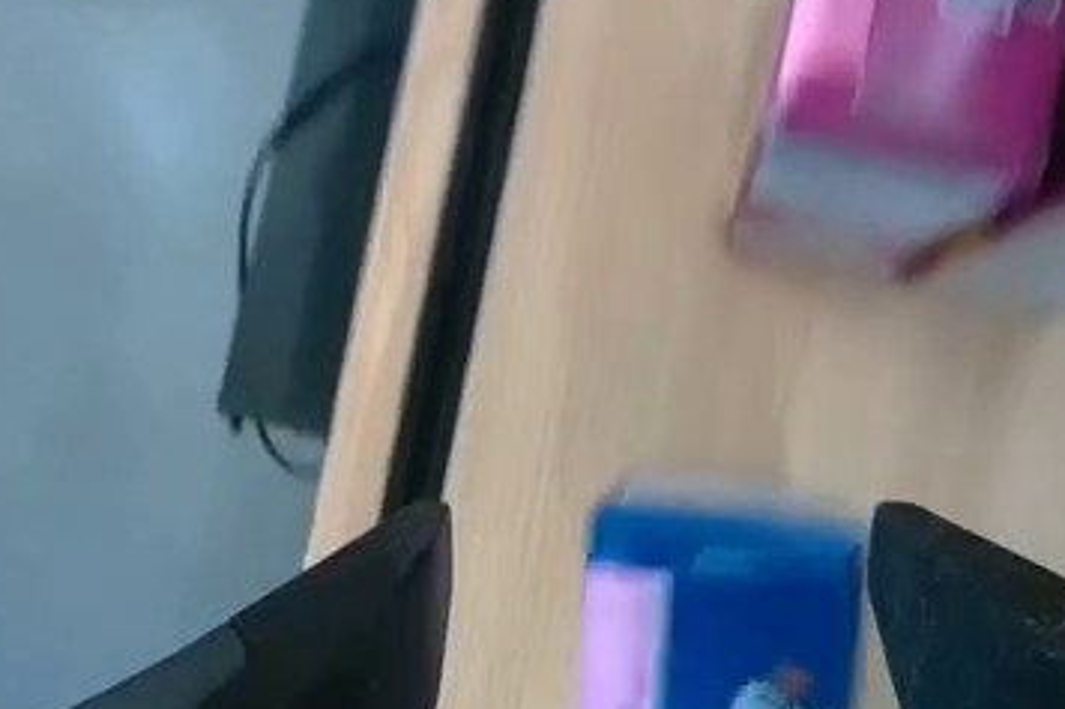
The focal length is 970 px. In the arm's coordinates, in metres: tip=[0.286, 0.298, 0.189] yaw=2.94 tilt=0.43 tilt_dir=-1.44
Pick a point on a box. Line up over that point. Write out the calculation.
Box: at (722, 578)
Spot straight below the gripper: (688, 529)
Error right in the picture ≈ 0.004 m
Error up in the picture ≈ -0.006 m
Picture right, in the arm's axes = (cos(yaw), sin(yaw)) = (cos(2.94), sin(2.94)) = (-0.980, 0.200)
Picture up, in the arm's axes = (-sin(yaw), cos(yaw)) = (-0.200, -0.980)
Move = error right × picture right + error up × picture up = 0.004 × (-0.980, 0.200) + (-0.006) × (-0.200, -0.980) = (-0.003, 0.007) m
Target = tip + move = (0.286, 0.298) + (-0.003, 0.007) = (0.283, 0.305) m
Length of the move = √((-0.003)² + 0.007²) = 0.008 m
Lined up already (within 0.02 m)? 0.008 < 0.02, so yes
